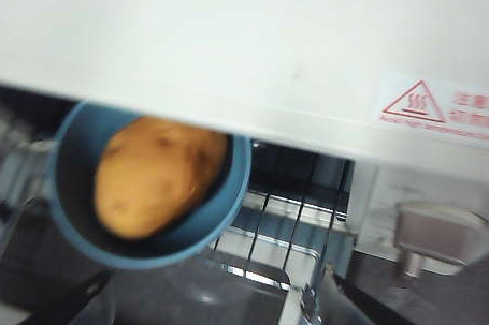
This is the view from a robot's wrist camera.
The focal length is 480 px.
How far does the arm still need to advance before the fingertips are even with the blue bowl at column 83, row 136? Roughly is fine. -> 7 in from the fingertips.
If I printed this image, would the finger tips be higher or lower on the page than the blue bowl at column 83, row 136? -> The finger tips are lower in the image.
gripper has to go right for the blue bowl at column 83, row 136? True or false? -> False.
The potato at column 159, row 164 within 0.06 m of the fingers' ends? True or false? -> False.
